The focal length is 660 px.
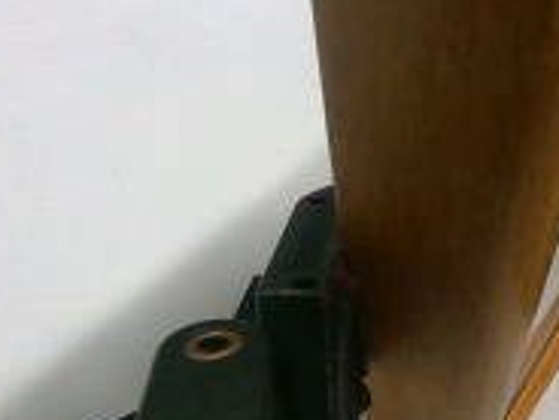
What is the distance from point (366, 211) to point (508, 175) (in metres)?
0.020

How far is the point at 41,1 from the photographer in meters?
0.337

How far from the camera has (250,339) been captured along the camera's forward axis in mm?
72

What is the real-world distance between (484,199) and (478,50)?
16 millimetres

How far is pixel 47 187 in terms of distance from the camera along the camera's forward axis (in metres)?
0.251

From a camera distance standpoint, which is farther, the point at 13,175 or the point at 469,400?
the point at 13,175

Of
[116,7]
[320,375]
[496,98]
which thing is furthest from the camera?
[116,7]

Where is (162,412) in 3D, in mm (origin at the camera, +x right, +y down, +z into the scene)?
(-10, 18, 63)

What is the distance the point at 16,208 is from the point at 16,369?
6.4 cm

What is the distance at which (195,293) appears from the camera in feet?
0.738

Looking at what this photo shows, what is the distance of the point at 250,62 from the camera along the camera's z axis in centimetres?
32.6

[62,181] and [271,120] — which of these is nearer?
[62,181]

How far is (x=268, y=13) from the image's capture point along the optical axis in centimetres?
36.2

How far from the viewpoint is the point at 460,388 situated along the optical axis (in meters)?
0.087

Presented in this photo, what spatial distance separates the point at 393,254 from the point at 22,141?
0.220 meters

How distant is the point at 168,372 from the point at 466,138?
0.037 m

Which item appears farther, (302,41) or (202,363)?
(302,41)

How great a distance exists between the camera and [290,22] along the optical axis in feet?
1.175

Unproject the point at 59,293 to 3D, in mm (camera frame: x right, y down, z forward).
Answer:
(-66, 26, 220)

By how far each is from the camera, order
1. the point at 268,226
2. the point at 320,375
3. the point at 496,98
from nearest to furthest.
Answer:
the point at 496,98 < the point at 320,375 < the point at 268,226

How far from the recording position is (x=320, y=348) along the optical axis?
0.075 m

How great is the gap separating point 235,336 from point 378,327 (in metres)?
0.024

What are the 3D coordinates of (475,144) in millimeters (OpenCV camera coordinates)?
(18, -6, 58)
